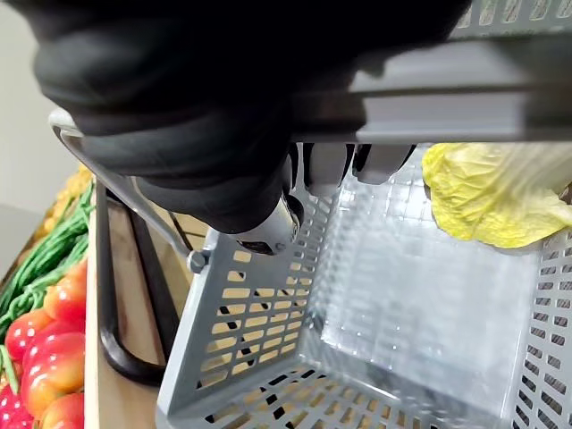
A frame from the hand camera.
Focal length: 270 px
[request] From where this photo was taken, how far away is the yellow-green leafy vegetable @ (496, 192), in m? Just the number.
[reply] 0.208
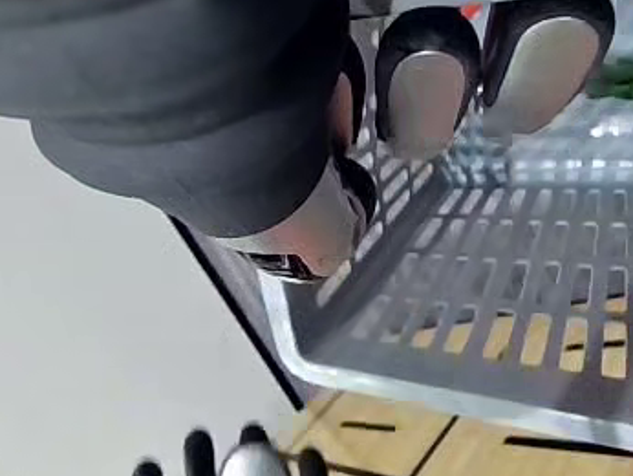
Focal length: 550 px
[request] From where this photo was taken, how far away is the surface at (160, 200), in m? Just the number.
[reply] 0.085
